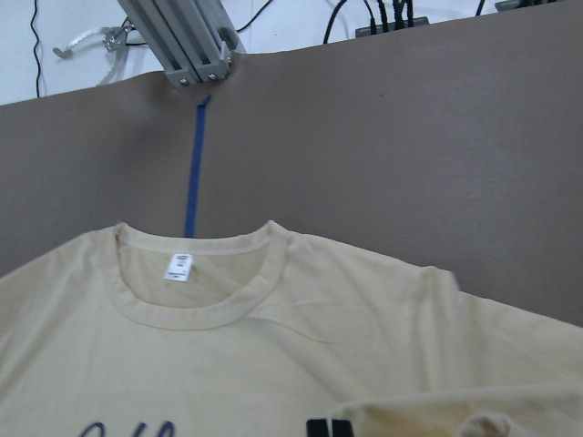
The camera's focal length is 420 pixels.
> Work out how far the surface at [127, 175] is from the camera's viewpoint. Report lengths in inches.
17.1 in.
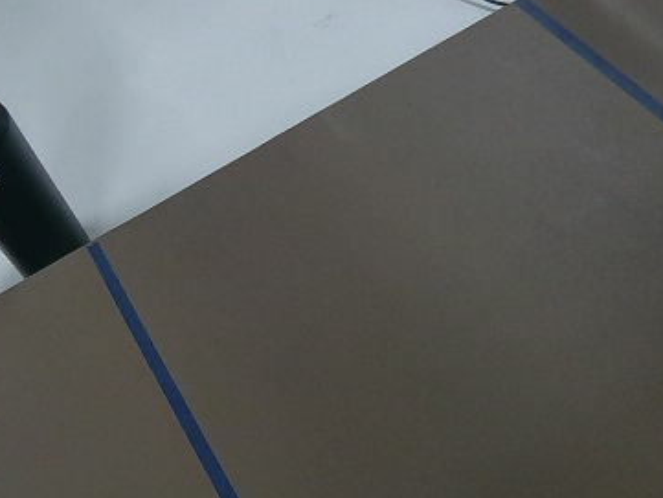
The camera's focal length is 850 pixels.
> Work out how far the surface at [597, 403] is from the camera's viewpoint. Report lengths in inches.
20.9 in.
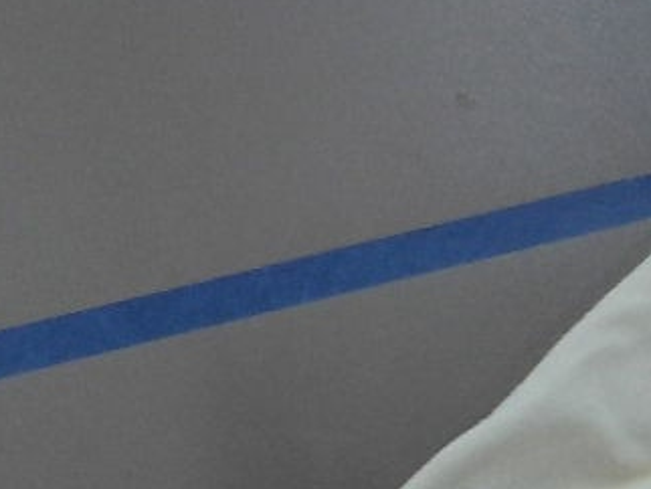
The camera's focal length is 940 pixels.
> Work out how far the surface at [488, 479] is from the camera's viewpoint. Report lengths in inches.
6.8 in.
